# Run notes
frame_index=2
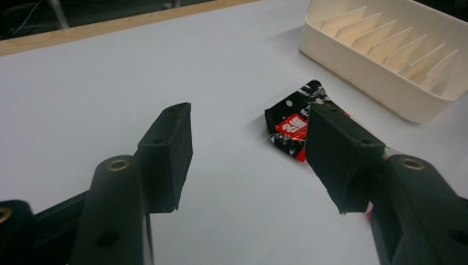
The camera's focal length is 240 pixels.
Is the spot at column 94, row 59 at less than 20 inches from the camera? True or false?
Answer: true
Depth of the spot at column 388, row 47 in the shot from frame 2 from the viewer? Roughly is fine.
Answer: 14 inches
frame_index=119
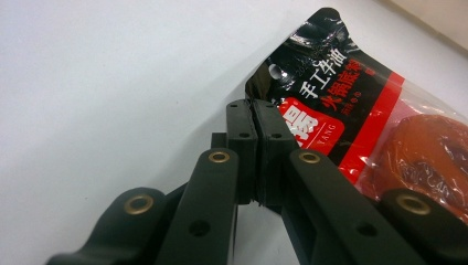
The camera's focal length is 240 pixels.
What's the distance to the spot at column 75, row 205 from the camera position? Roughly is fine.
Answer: 4 inches
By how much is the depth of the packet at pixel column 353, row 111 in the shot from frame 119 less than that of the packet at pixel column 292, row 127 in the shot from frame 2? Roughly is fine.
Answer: 6 inches
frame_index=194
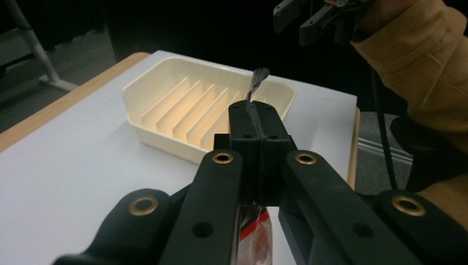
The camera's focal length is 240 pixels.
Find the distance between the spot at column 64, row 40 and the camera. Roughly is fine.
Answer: 86 inches
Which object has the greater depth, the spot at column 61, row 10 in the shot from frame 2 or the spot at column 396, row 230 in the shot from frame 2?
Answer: the spot at column 61, row 10 in the shot from frame 2
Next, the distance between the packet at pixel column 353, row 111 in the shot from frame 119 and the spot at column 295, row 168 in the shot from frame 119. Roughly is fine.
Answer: 3 inches
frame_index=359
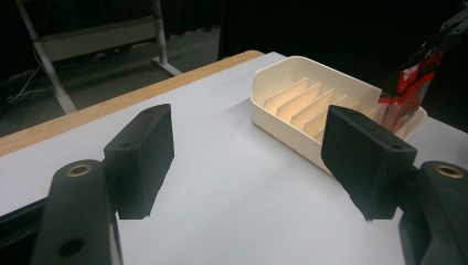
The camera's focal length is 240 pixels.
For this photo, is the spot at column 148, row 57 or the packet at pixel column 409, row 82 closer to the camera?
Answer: the packet at pixel column 409, row 82
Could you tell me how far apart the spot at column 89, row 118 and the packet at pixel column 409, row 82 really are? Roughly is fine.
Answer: 19 inches
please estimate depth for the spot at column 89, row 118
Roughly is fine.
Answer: 17 inches
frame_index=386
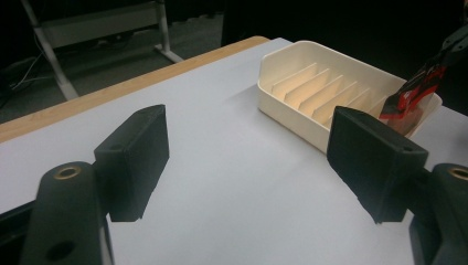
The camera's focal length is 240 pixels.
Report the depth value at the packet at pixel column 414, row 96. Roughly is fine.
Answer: 11 inches
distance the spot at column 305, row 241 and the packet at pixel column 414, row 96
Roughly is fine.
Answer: 8 inches
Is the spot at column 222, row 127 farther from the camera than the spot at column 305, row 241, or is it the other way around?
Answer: the spot at column 222, row 127
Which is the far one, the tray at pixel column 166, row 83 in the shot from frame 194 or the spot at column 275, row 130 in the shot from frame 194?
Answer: the tray at pixel column 166, row 83 in the shot from frame 194
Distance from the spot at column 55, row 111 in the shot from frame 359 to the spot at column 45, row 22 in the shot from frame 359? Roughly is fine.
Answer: 24 inches
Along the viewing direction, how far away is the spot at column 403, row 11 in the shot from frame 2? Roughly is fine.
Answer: 15 inches
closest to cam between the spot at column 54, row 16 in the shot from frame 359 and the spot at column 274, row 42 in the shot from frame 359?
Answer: the spot at column 274, row 42 in the shot from frame 359
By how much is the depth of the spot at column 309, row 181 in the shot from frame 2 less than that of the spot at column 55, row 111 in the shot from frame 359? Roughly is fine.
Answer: 51 inches
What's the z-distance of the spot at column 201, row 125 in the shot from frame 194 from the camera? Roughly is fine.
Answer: 14 inches
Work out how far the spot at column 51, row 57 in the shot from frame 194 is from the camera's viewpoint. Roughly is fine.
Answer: 79 inches
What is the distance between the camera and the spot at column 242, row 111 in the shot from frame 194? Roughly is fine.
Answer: 4 inches
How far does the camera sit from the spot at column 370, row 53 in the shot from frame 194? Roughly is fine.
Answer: 13 inches
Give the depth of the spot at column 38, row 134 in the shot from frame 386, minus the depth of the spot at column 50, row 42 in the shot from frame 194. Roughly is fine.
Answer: -68 inches
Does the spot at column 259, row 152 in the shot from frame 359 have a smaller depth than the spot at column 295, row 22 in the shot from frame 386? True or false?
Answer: true
